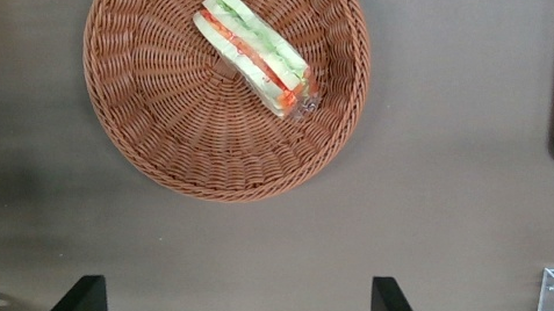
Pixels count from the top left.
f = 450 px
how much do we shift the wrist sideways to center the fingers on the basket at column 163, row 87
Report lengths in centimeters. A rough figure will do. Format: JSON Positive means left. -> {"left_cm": 11}
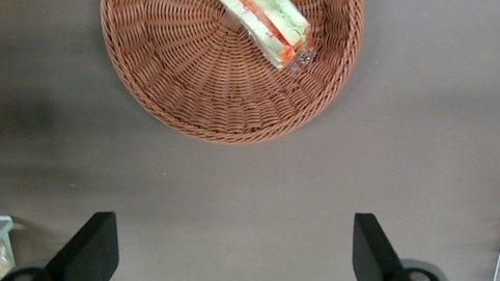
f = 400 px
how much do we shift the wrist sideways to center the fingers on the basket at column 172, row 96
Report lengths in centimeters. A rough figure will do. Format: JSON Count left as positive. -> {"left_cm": 10}
